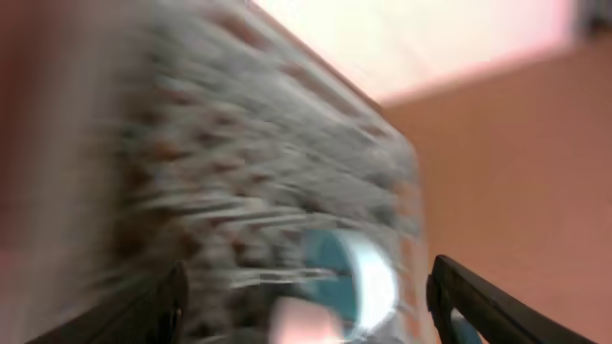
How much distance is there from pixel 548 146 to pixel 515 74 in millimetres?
147

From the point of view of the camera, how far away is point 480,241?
0.547 metres

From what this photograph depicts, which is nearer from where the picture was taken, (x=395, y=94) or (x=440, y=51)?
(x=440, y=51)

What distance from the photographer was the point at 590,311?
1.474ft

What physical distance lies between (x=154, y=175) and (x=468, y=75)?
0.596 m

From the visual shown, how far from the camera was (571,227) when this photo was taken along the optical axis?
478 millimetres

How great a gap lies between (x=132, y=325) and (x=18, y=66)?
23.5 centimetres

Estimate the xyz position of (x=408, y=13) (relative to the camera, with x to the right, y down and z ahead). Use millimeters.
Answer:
(151, -225, 441)

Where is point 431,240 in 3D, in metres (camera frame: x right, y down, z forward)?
(0.247, 0.134, 0.594)

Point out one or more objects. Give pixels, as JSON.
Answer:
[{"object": "blue bowl", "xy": [359, 277]}, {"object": "grey rack", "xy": [220, 172]}]

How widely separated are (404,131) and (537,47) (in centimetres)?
26.4

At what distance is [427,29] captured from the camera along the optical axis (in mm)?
474

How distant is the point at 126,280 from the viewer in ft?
0.726

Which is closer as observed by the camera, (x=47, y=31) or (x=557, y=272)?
(x=47, y=31)

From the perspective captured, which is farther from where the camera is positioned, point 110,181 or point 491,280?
point 491,280

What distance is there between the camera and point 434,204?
0.603 meters

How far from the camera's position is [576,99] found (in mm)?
503

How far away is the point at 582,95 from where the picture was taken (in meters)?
0.499
